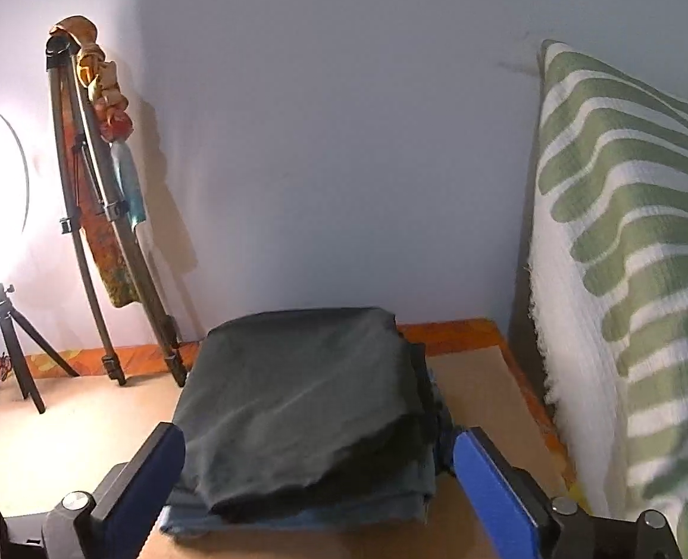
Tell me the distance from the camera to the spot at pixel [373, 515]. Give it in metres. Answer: Approximately 0.238 m
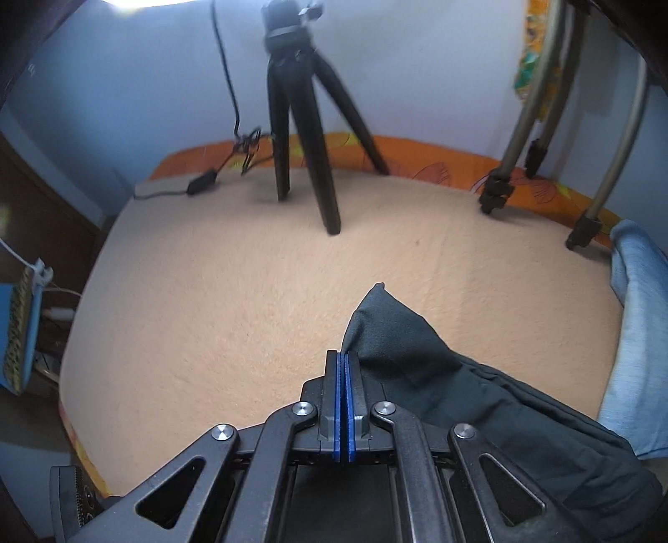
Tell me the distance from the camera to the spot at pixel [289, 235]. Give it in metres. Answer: Approximately 0.250 m
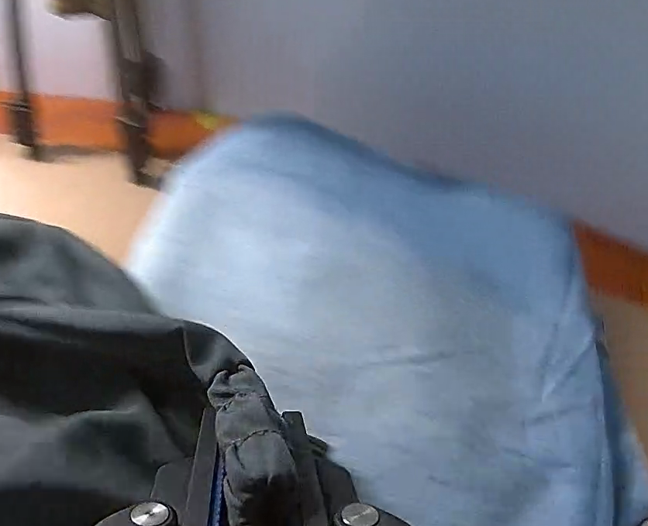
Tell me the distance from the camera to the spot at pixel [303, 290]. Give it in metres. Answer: Approximately 0.214 m
